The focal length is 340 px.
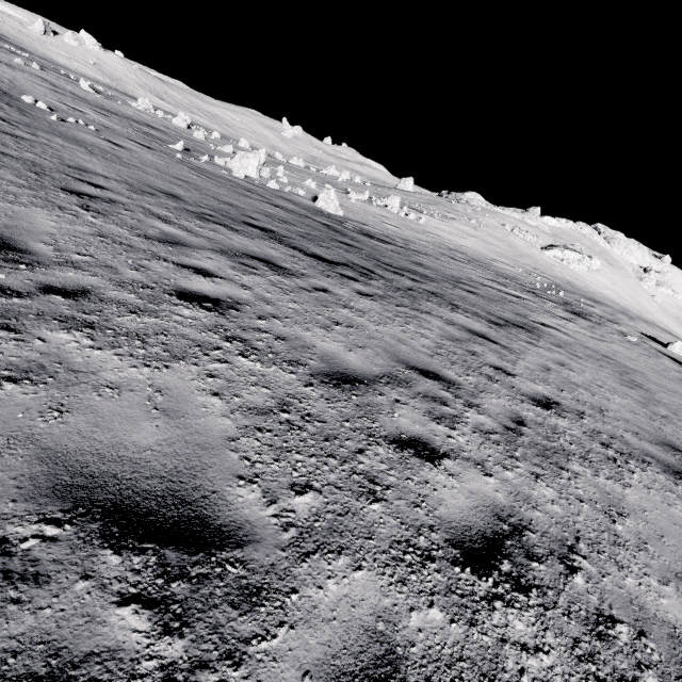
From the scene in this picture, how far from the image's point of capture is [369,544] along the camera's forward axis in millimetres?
2299

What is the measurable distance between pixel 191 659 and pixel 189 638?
0.25ft

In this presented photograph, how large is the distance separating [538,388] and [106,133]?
17.8 m

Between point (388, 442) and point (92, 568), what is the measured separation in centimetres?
238

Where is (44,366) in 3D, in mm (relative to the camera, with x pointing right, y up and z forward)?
(-2232, -188, 2564)

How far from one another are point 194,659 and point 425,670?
3.84 feet

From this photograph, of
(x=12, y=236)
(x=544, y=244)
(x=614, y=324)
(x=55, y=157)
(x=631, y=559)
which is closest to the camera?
(x=631, y=559)

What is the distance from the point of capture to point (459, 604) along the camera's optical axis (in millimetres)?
2168

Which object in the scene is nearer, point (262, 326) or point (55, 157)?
point (262, 326)

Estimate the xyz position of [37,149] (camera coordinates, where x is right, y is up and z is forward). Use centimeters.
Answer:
(-698, 440, 785)

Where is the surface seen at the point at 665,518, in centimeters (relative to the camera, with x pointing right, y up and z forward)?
(391, -214, 411)

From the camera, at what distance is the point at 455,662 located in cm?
187

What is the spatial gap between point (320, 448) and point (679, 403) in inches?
537

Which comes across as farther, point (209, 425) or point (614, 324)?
point (614, 324)

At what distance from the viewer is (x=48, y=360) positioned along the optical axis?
8.61ft

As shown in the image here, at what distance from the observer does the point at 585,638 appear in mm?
2295

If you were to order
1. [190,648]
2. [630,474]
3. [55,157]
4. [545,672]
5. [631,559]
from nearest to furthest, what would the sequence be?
[190,648]
[545,672]
[631,559]
[630,474]
[55,157]

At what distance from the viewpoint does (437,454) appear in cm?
347

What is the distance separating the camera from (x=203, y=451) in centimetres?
244

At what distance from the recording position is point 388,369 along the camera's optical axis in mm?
4785

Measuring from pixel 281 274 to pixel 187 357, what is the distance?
12.2ft

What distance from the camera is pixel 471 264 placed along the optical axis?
2333 centimetres

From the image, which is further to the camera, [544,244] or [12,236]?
[544,244]
